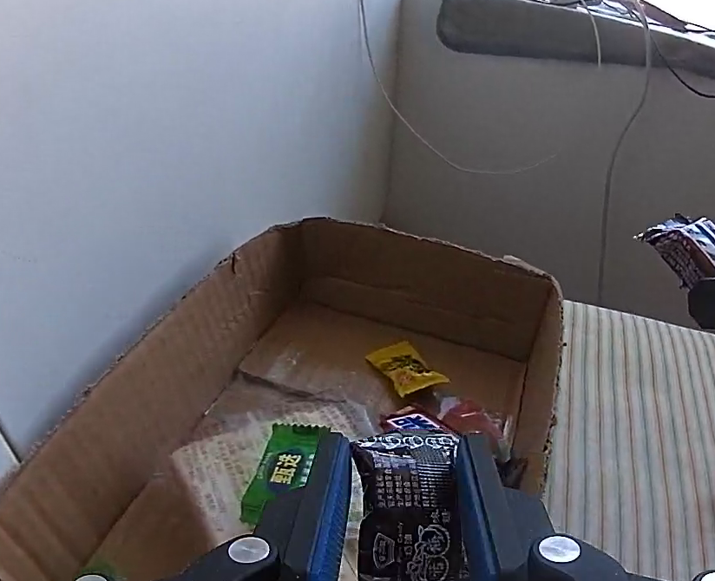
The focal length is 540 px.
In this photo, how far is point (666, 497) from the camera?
0.225 meters

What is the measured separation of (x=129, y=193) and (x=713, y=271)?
9.54 inches

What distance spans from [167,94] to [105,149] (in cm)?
4.9

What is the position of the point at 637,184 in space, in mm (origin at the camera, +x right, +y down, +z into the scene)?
(356, -140, 610)

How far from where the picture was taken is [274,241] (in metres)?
0.313

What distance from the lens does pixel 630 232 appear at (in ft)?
2.110

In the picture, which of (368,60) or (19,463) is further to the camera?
(368,60)

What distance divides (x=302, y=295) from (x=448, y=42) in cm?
42.9

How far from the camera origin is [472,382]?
292 millimetres

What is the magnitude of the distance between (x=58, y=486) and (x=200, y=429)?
0.090 meters

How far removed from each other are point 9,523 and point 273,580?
141 millimetres

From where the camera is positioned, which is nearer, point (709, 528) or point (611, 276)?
point (709, 528)

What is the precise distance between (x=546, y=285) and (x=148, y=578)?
0.243 metres

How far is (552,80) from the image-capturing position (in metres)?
0.587

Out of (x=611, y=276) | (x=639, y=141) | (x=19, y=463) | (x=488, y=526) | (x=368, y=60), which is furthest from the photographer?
(x=611, y=276)

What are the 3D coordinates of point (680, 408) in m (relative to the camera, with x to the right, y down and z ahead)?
(0.194, 0.070, 0.275)

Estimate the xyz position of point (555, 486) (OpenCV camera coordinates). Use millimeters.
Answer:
(95, 96, 235)

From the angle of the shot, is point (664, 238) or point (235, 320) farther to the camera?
point (235, 320)

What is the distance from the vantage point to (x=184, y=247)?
27.5 cm

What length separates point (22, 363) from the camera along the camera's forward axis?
0.556 ft

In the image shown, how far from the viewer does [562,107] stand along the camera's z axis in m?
0.599

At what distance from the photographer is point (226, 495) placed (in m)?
0.184

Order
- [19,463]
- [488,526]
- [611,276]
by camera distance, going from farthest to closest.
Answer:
[611,276] → [19,463] → [488,526]
